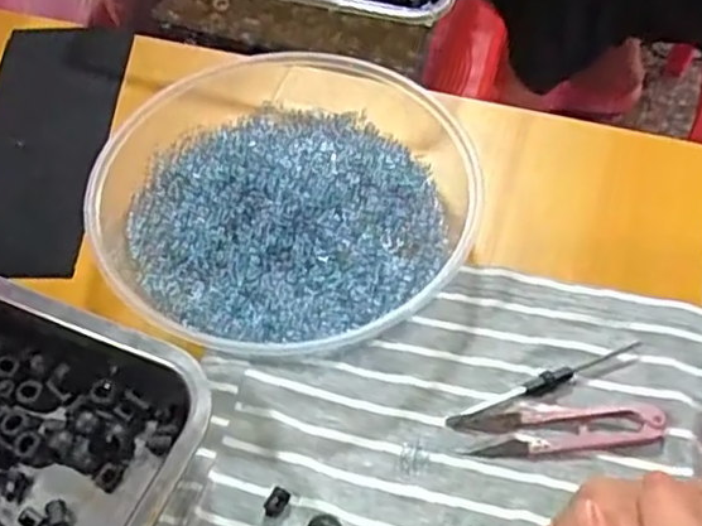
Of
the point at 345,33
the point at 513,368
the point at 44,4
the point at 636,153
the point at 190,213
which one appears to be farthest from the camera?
the point at 44,4

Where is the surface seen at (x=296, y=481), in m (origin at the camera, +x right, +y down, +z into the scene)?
(-0.028, 0.110, 0.388)

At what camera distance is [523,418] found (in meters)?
0.410

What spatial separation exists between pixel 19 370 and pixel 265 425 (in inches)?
5.43

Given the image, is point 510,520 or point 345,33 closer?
point 510,520

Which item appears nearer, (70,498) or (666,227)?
(70,498)

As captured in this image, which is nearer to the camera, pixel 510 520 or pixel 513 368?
pixel 510 520

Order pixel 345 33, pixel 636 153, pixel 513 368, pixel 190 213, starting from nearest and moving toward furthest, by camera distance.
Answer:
pixel 513 368 → pixel 190 213 → pixel 636 153 → pixel 345 33

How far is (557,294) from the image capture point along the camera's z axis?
0.455 metres

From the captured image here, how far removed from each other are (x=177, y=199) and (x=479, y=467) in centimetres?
24.1

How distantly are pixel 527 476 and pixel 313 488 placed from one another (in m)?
0.107

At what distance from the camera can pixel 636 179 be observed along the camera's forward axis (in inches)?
21.82

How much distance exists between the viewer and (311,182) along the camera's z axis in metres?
0.475

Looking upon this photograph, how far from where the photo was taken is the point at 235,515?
1.249ft

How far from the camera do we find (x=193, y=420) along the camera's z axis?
1.215 feet

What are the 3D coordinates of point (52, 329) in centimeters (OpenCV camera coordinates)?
(-16.1, 3.6, 40.6)

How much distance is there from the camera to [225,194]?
47.4cm

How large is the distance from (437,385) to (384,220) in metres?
0.108

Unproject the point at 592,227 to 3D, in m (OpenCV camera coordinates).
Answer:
(0.174, -0.025, 0.575)

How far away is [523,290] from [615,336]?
55 millimetres

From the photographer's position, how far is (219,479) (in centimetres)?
38.9

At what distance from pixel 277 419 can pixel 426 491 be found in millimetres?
85

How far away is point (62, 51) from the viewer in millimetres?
600
